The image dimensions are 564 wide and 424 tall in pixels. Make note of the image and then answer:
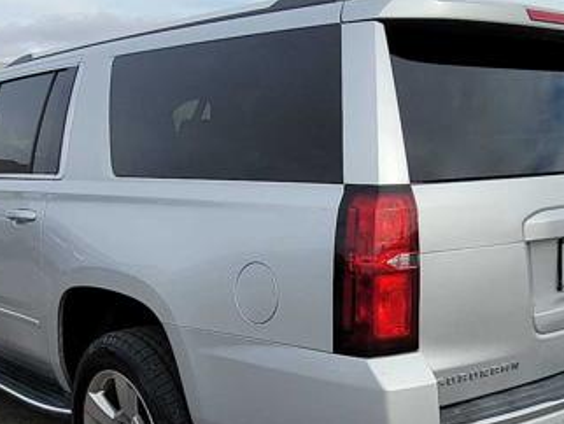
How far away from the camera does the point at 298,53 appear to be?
8.56ft

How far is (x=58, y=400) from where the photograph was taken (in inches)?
141

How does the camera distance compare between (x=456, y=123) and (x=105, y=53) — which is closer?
(x=456, y=123)

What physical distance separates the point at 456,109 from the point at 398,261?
0.58 m

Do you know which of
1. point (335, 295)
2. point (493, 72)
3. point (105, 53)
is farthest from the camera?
point (105, 53)

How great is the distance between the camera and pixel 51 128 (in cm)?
364

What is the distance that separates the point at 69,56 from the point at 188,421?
69.7 inches

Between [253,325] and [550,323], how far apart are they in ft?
3.11

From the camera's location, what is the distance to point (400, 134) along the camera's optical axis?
237cm

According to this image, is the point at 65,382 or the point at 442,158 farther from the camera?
the point at 65,382

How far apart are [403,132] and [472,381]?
0.75 m

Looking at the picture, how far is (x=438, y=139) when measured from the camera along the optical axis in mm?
2475

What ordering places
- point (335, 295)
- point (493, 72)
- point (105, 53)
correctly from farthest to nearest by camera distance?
point (105, 53) → point (493, 72) → point (335, 295)

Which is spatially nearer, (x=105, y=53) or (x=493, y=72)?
(x=493, y=72)

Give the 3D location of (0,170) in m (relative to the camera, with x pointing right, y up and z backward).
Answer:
(-1.34, 0.19, -3.98)

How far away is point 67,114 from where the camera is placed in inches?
140

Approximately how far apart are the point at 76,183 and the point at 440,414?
5.82ft

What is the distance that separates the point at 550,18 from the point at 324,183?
3.45 feet

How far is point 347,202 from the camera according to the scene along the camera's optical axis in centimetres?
230

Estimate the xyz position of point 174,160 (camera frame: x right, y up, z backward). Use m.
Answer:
(-0.38, 0.18, -2.96)

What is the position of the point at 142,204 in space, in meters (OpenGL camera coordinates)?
(-0.49, 0.03, -2.96)

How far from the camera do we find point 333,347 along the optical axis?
2277 millimetres

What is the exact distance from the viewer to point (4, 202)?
3775 mm
